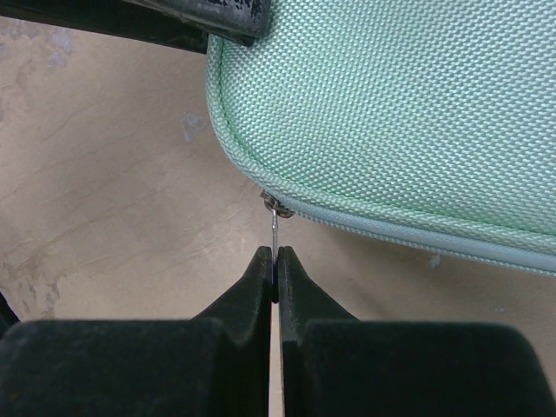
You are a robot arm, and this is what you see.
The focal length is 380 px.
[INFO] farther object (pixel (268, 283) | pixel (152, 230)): pixel (152, 230)
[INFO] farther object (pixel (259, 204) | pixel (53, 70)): pixel (53, 70)
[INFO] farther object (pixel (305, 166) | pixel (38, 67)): pixel (38, 67)
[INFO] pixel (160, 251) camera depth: 8.9 inches
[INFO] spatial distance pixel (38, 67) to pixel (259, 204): 6.9 inches
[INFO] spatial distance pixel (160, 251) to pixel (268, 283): 5.4 inches
